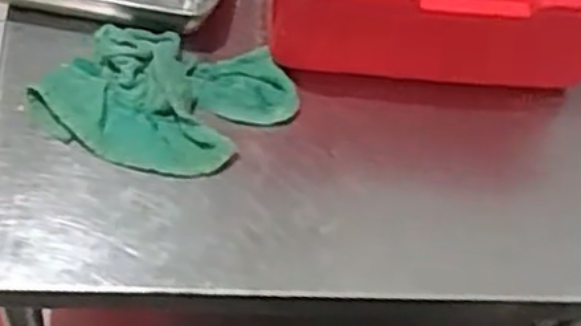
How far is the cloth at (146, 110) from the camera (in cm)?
77.3
